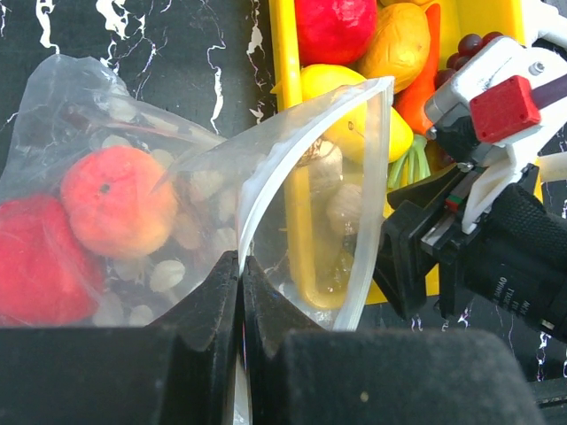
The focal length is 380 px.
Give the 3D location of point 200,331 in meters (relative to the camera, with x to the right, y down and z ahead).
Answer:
(-0.017, 0.024, 0.074)

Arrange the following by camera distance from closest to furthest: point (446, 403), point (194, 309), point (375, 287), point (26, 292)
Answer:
point (446, 403) → point (194, 309) → point (26, 292) → point (375, 287)

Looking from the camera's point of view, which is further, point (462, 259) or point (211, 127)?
point (211, 127)

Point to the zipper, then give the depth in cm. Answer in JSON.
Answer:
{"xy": [275, 168], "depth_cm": 12.9}

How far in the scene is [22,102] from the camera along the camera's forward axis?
280 millimetres

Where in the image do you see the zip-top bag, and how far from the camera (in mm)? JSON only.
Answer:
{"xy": [143, 150], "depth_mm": 292}

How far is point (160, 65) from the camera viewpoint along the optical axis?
1.055ft

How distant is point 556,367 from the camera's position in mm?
456

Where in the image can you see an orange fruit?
(118, 202)

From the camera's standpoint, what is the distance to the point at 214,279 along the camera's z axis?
111 millimetres

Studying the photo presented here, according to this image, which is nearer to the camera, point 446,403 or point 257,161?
point 446,403

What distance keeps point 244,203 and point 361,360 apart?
0.333 ft

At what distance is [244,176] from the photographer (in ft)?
0.48

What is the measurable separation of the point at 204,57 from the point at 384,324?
30.3 cm

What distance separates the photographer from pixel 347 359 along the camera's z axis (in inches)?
1.27

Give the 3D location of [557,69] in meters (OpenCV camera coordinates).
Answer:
(0.109, -0.057, 0.163)

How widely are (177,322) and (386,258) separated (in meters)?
0.20

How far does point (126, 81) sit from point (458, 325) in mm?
400

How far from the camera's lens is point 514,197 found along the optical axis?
0.20 m

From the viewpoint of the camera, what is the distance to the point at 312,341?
33 mm

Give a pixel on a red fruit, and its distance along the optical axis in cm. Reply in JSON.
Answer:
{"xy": [32, 261], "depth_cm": 25.7}
